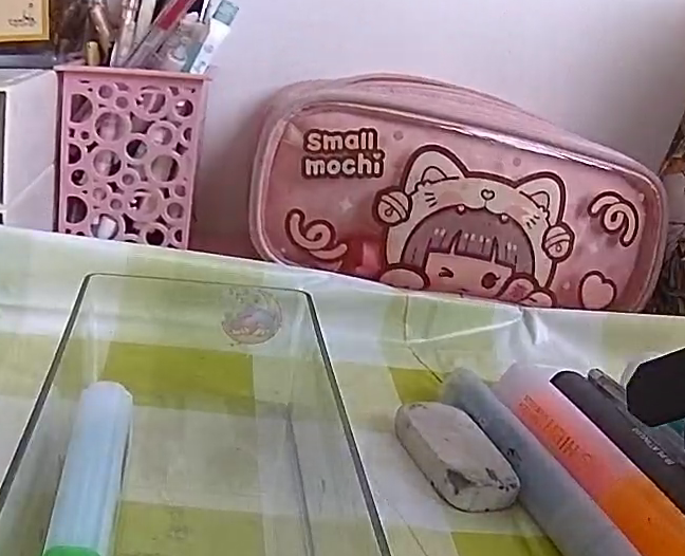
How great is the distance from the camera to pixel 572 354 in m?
0.353

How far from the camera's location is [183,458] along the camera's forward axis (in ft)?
0.740

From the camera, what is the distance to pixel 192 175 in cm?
37.9

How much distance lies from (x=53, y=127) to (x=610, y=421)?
10.85 inches

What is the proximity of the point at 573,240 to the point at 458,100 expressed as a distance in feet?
0.294

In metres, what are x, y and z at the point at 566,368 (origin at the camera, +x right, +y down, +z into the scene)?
(0.101, 0.037, 0.347)

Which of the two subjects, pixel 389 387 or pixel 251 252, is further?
pixel 251 252

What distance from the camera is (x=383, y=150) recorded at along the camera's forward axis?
1.194ft

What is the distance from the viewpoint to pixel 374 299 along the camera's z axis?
330 millimetres

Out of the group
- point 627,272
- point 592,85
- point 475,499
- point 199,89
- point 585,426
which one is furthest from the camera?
point 592,85

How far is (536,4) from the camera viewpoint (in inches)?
17.28

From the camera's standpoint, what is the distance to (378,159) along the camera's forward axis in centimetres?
36.5

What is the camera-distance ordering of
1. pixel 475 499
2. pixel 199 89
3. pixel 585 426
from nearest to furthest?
pixel 475 499
pixel 585 426
pixel 199 89

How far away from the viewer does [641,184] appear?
394 millimetres

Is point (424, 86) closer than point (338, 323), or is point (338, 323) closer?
point (338, 323)

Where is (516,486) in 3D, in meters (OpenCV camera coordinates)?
(0.054, 0.060, 0.230)

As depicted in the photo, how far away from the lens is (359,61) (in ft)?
1.438

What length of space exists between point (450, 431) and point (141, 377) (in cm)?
10.7

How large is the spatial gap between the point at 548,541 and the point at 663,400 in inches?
2.15

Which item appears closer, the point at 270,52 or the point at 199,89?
the point at 199,89

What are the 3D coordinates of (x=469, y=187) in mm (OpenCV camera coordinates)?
(61, -44, 374)

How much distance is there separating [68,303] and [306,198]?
0.125 meters

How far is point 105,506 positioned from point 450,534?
10.5 centimetres
